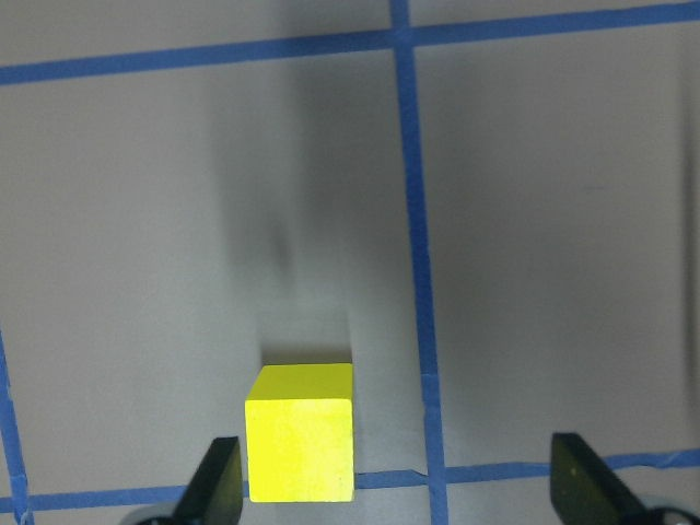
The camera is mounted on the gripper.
Input: Give me the depth of the spot at pixel (x=482, y=252). Use millimeters. A rough figure will do. Reply in plain English.
Output: The spot at pixel (x=482, y=252) has a depth from the camera of 287 mm.
Input: Depth to the spot at pixel (x=196, y=282), please. Use millimeters. A rough figure will do. Reply in plain English.
Output: The spot at pixel (x=196, y=282) appears at a camera distance of 290 mm.
Input: What's the depth of the spot at pixel (x=120, y=66) in this frame? Use millimeters. A rough figure will do. Reply in plain English.
Output: The camera sees the spot at pixel (x=120, y=66) at a depth of 268 mm.
Input: what is distance of the spot at pixel (x=248, y=95) to the camera
Use millimeters. A rough figure will do. Reply in plain English.
Output: From where the picture was taken, the spot at pixel (x=248, y=95) is about 272 mm away.
